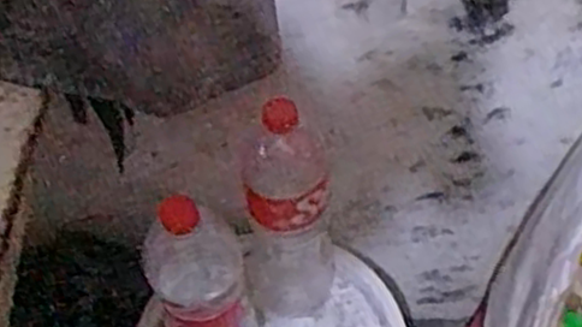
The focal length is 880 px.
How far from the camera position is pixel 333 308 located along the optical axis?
1.016m

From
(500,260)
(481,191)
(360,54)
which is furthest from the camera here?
(500,260)

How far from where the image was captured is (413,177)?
0.990 m

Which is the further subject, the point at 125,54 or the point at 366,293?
the point at 366,293

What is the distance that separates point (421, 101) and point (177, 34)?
264 mm

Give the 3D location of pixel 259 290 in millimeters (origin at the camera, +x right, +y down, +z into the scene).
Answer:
(-36, 146, 1002)

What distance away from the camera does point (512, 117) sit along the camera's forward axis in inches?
35.48

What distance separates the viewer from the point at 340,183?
39.45 inches

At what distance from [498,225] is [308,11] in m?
0.429

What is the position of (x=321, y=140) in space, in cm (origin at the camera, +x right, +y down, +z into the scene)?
(3.3, -2.5, 93.6)

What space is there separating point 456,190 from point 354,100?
0.659 ft

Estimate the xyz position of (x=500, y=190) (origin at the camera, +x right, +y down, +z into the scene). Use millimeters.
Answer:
(240, 31, 1003)

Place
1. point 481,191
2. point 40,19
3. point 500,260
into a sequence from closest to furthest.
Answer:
point 40,19 < point 481,191 < point 500,260

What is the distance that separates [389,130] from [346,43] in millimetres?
141

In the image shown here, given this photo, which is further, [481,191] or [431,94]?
[481,191]

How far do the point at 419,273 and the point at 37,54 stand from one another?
625 mm

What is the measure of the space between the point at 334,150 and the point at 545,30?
0.872ft

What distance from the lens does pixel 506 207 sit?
1.035 m

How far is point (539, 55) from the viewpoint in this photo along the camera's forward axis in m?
0.814

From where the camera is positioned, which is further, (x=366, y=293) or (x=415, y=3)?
(x=366, y=293)

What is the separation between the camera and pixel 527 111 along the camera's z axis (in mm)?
891

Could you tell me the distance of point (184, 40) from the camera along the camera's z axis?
766 mm

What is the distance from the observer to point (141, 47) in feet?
2.521
